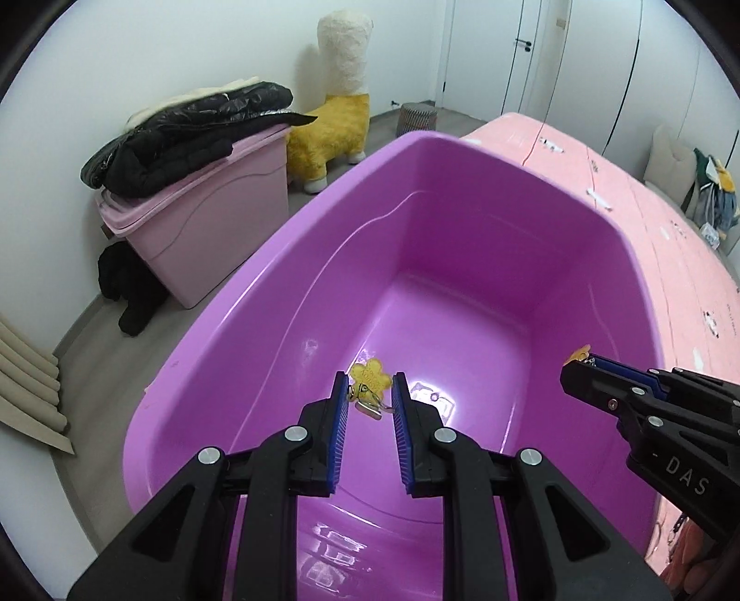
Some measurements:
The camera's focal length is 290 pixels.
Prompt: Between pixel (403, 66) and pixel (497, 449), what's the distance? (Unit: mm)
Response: 2631 mm

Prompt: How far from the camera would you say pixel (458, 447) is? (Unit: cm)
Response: 7.2 cm

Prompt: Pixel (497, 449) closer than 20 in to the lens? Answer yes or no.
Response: yes

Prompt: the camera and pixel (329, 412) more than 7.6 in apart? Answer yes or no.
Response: no

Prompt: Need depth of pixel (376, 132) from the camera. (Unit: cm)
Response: 178.0 cm

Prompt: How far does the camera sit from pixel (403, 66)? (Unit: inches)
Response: 67.5 in

